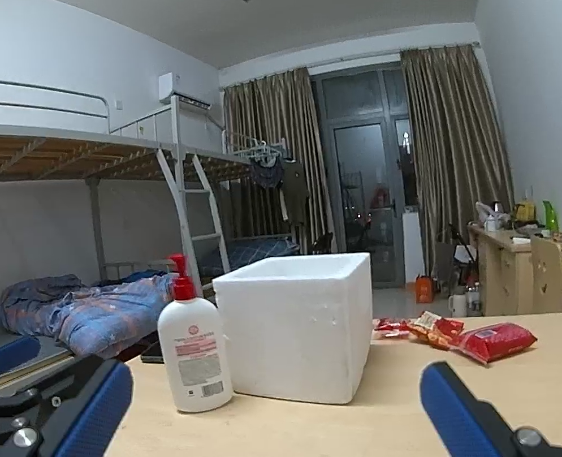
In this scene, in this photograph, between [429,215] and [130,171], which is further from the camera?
[429,215]

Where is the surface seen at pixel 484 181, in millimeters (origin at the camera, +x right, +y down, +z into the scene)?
(2182, -556, 3262)

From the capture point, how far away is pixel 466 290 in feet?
8.629

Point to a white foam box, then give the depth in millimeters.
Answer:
(295, 327), 388 millimeters

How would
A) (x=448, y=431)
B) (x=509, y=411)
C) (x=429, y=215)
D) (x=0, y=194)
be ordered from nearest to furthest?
1. (x=448, y=431)
2. (x=509, y=411)
3. (x=0, y=194)
4. (x=429, y=215)

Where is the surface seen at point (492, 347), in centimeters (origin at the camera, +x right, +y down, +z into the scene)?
(30.4, 16.2, 40.8)

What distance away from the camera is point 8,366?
18.1 cm

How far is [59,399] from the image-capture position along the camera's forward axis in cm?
12.1

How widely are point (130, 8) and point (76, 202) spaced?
1.989 m

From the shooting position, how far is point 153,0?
264.5 cm

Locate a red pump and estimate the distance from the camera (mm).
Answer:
[193, 344], 384 mm

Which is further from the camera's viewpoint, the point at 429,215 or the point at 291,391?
the point at 429,215

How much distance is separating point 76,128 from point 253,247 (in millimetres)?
2212

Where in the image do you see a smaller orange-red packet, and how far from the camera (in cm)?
(435, 327), 52.4 cm

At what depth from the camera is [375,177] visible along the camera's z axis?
12.941 feet

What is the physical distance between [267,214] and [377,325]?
3.666 m

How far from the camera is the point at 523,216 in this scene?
2400 millimetres

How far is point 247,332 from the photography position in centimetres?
41.4

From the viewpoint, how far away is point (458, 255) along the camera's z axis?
2.877 metres

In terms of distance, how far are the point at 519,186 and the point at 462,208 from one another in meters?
0.723
